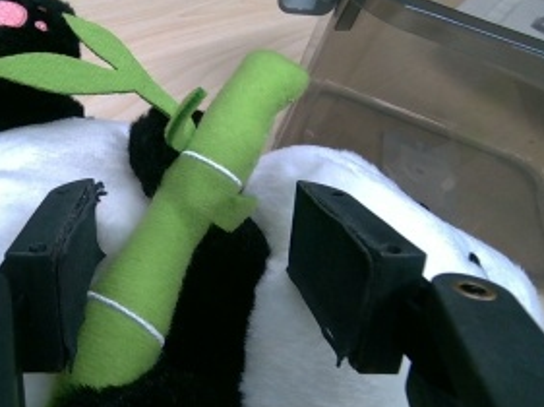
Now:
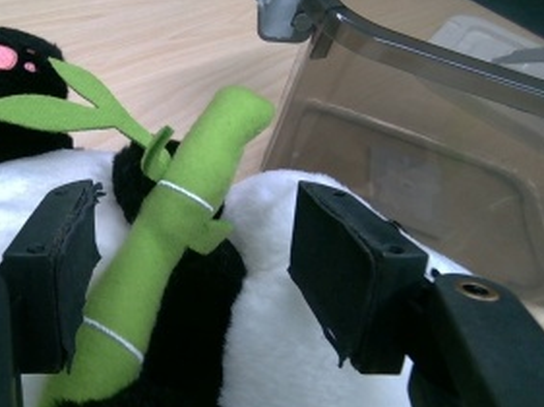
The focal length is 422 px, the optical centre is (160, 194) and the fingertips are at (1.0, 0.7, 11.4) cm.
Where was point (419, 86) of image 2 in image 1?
[443, 63]
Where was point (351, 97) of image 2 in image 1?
[369, 78]
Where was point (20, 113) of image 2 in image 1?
[32, 73]
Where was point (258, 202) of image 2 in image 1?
[282, 178]
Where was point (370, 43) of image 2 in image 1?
[401, 11]
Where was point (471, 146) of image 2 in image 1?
[485, 133]
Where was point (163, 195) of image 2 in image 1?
[188, 166]
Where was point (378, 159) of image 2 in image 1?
[391, 144]
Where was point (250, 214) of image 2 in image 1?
[274, 190]
